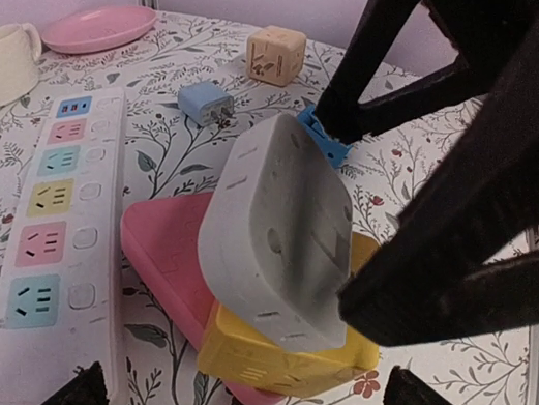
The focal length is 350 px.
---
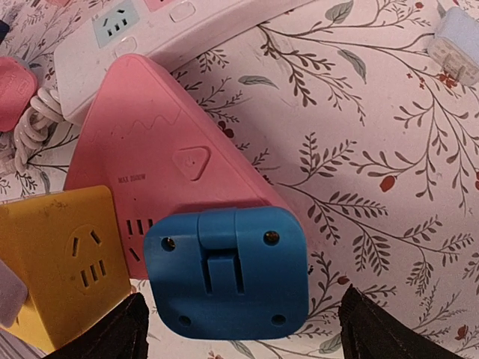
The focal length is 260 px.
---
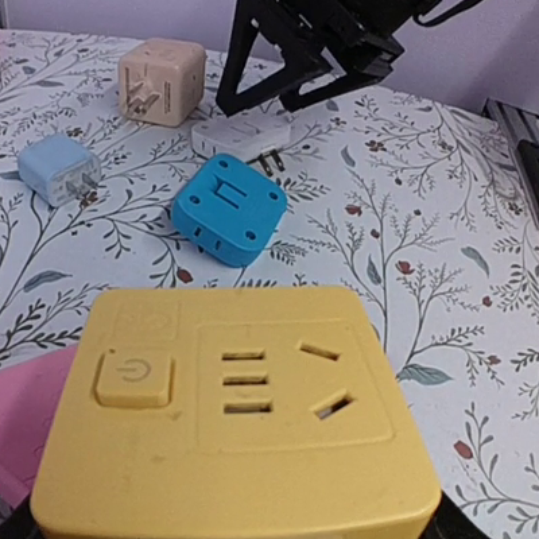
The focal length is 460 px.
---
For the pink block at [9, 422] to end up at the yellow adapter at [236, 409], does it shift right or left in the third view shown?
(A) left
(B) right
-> (B)
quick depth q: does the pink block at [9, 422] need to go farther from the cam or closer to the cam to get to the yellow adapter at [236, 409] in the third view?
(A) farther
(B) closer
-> (B)
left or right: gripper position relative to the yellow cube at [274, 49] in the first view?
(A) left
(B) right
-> (A)
